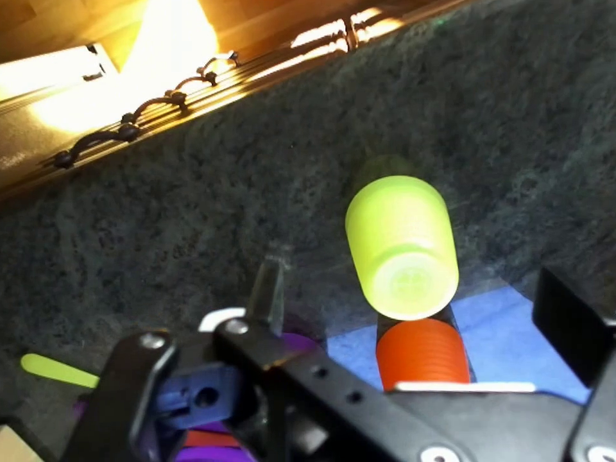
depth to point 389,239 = 27.4 cm
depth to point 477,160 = 32.4 cm
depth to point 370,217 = 29.8 cm
